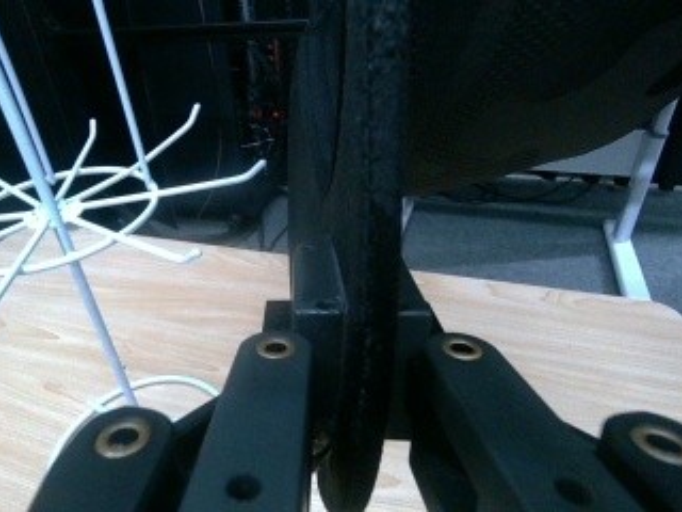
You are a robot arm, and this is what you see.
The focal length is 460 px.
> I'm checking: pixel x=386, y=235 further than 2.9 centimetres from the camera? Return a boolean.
true
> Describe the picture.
A gripper holds a dark item over a wood-grain table, with a wire rack standing on the left.
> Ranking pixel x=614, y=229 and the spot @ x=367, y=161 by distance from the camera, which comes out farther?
pixel x=614, y=229
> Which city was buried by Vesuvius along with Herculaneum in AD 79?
Pompeii was buried along with Herculaneum.
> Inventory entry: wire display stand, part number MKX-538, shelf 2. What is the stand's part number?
MKX-538
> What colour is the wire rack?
The wire rack is white.
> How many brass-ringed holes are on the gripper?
Four holes
